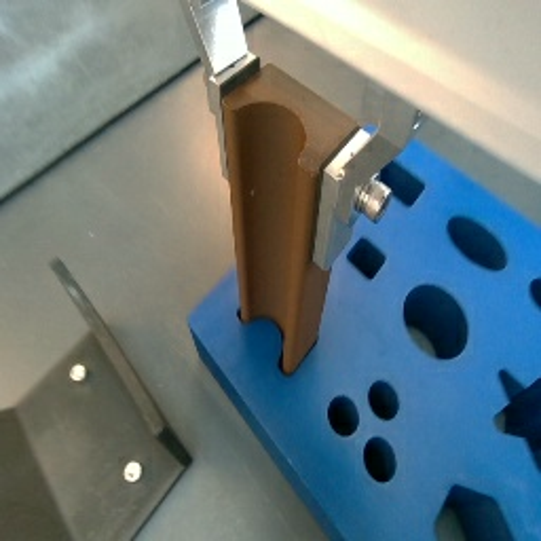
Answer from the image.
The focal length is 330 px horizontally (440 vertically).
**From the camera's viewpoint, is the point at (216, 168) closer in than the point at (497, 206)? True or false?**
False.

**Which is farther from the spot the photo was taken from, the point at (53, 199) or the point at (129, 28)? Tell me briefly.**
The point at (129, 28) sits farther back.

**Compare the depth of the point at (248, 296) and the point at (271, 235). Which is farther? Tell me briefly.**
the point at (248, 296)

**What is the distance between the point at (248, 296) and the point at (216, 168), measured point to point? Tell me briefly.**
~0.189 m

